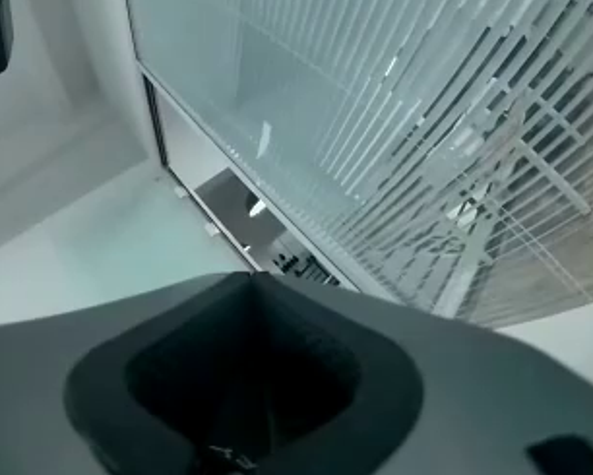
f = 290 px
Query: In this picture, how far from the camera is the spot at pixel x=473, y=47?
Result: Around 0.31m
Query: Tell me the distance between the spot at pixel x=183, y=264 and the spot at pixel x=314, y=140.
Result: Around 1.31m
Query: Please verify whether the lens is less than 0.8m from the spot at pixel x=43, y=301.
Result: Nope
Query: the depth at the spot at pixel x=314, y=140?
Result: Around 0.64m
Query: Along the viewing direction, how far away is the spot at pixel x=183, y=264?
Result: Around 1.68m
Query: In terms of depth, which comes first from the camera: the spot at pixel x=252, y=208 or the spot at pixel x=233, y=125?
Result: The spot at pixel x=233, y=125
